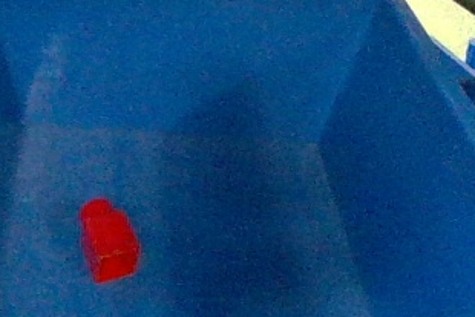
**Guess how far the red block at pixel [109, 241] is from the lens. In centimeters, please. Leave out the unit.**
44.8

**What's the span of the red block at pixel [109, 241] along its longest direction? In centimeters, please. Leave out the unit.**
6.5

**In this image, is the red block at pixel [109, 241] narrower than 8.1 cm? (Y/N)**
Y

